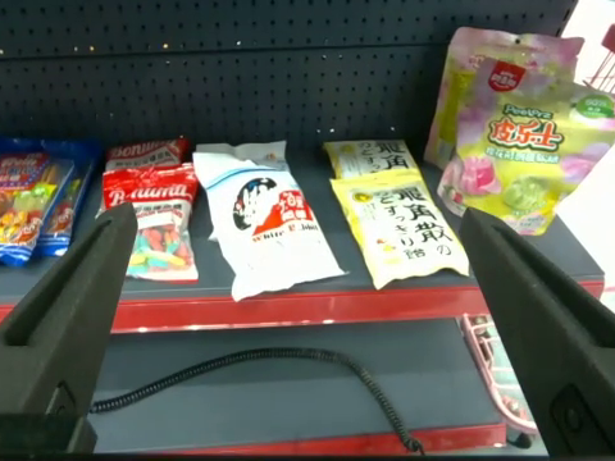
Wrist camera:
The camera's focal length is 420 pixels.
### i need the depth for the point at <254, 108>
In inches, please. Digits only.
24

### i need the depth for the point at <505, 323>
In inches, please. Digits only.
4

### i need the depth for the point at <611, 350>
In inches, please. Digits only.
3

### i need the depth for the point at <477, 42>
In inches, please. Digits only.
22

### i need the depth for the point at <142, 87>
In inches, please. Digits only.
22

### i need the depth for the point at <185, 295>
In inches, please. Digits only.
18

